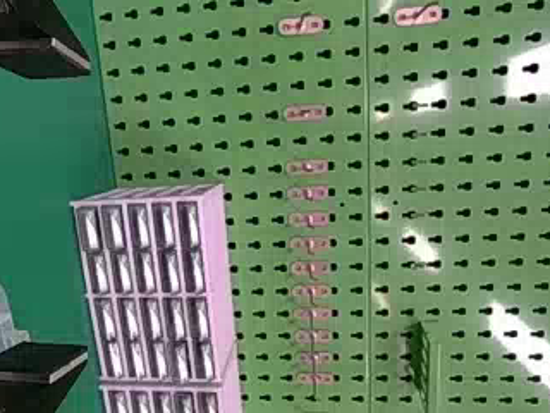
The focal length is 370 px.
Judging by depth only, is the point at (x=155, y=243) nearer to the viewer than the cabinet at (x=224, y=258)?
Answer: Yes
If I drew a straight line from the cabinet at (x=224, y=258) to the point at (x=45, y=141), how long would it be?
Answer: Approximately 355 millimeters
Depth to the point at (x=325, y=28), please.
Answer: Approximately 670 millimeters
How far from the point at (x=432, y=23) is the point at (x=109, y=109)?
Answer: Approximately 605 millimeters
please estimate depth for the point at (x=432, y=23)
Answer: Approximately 635 millimeters
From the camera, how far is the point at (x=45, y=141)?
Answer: Approximately 542 millimeters
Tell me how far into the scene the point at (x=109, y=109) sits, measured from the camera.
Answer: Approximately 707 millimeters
